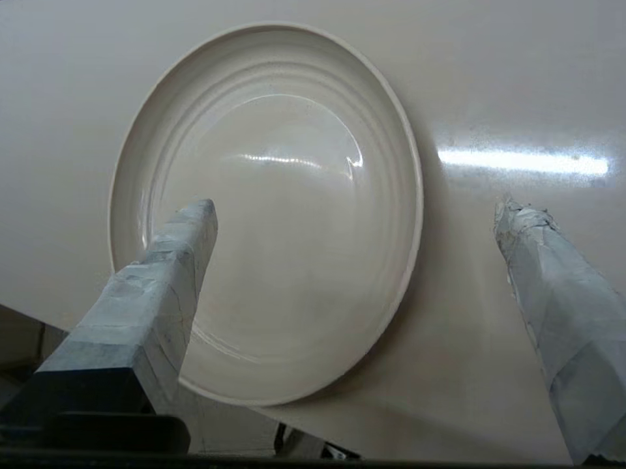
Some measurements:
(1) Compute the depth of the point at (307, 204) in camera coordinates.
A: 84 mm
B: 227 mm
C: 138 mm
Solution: B
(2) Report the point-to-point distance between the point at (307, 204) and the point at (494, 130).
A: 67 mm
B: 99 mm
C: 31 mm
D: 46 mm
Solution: B
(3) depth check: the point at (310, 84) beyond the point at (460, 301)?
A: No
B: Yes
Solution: B
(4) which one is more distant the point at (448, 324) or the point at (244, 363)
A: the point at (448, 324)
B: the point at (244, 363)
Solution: B
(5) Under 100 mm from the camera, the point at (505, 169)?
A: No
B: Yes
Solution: A
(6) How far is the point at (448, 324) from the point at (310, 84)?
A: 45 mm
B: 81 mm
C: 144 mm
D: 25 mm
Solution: C
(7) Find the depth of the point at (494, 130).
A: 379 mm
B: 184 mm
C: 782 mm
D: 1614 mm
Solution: B
